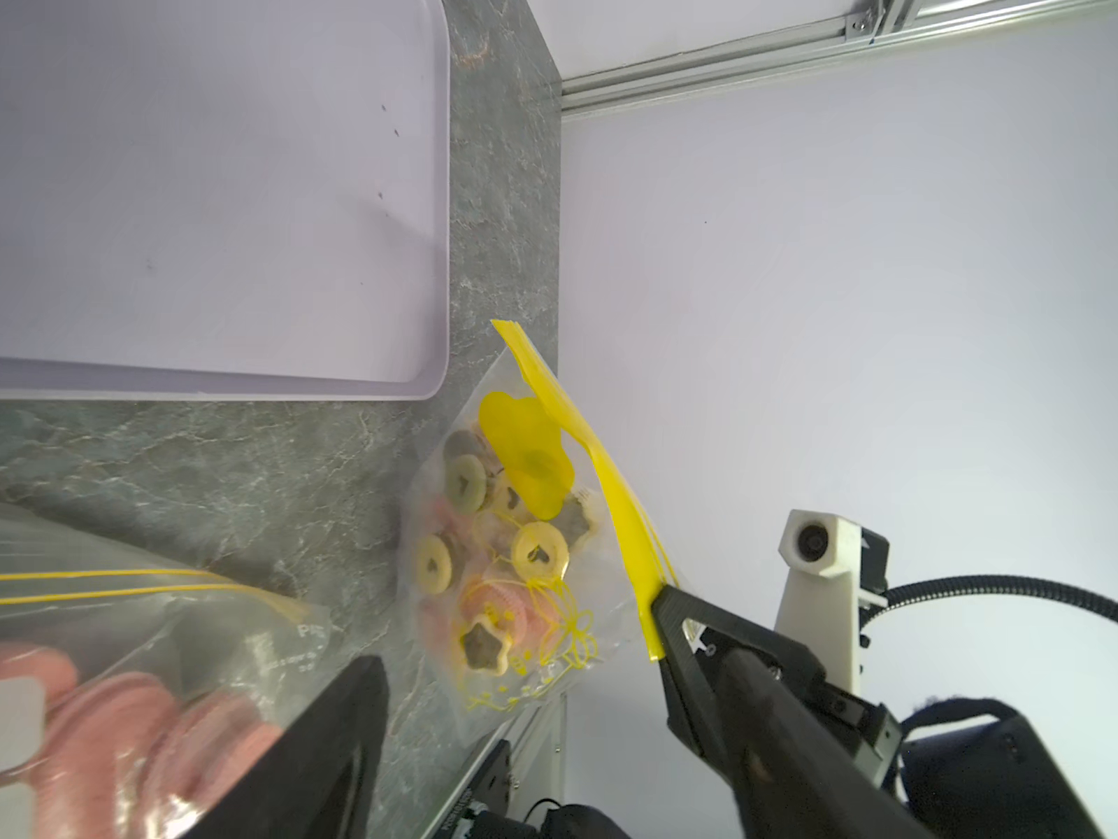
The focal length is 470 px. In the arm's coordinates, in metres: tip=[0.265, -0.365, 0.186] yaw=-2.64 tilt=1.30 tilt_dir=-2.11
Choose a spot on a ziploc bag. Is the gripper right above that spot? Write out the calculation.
Ziploc bag: at (87, 680)
Spot straight below the gripper: (62, 601)
Error right in the picture ≈ 0.004 m
Error up in the picture ≈ -0.023 m
Picture right, in the arm's axes = (cos(yaw), sin(yaw)) = (cos(-2.64), sin(-2.64)) = (-0.877, -0.481)
Picture up, in the arm's axes = (-sin(yaw), cos(yaw)) = (0.481, -0.877)
Move = error right × picture right + error up × picture up = 0.004 × (-0.877, -0.481) + (-0.023) × (0.481, -0.877) = (-0.015, 0.018) m
Goal = tip + move = (0.265, -0.365) + (-0.015, 0.018) = (0.250, -0.347) m
Length of the move = √((-0.015)² + 0.018²) = 0.023 m
Lined up (within 0.02 m)? 0.023 ≥ 0.02, so no
